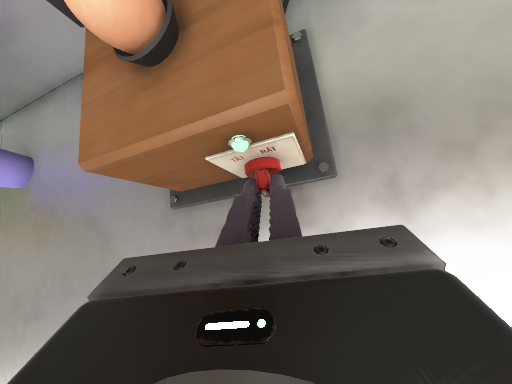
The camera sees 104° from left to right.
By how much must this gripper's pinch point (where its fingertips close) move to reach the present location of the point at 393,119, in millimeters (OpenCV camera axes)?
(130, -70, 16)

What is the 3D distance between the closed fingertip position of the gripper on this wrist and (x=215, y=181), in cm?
8.0

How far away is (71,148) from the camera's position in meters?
0.394

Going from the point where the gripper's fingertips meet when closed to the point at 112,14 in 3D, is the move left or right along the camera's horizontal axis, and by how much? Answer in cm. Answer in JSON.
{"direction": "left", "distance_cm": 8.7}

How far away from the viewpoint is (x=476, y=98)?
180 mm

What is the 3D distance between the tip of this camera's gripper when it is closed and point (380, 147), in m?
0.125

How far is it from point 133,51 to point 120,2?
1.06 inches

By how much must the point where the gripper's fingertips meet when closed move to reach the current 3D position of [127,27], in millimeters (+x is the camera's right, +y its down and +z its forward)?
(-83, -92, -71)

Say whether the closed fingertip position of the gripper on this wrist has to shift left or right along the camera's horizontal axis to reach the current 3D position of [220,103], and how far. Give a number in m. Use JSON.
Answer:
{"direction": "left", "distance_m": 0.030}

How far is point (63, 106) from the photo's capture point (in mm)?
428

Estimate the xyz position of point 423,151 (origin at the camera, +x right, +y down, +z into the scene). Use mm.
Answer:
(159, -38, 189)

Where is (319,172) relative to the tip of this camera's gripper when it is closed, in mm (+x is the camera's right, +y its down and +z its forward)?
(58, -18, 26)

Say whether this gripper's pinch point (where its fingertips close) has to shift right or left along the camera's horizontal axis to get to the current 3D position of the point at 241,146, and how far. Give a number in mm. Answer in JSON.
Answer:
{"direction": "left", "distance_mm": 19}

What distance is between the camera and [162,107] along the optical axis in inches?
5.31

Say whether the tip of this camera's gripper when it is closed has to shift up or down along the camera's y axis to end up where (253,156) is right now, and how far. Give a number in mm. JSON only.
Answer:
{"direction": "up", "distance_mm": 27}

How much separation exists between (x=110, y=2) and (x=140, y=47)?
2.5cm

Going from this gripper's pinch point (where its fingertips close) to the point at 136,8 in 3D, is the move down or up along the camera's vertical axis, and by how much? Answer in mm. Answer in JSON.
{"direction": "up", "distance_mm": 100}

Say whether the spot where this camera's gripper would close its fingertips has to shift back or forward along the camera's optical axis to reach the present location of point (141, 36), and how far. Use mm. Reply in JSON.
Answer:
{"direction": "back", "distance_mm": 64}

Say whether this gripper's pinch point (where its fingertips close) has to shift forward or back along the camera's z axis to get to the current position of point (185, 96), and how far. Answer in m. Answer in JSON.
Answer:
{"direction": "back", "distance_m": 0.056}

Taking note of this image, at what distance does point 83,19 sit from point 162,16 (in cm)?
4.2
